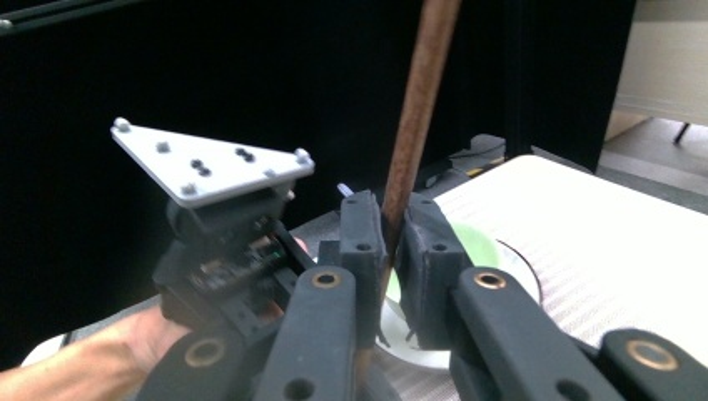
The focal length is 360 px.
Looking through the camera, the spot at 164,32 is about 0.971 m away.
The spot at 298,52 is at a depth of 1.176 m.
As the crow flies, the spot at 346,109 to the spot at 298,52 is 0.273 m.
The camera sees the spot at 104,214 at a depth of 1.083 m.
The photo places the spot at 697,107 at a depth of 1.279 m.
From where the picture was taken, the spot at 222,233 is about 0.160 m away.
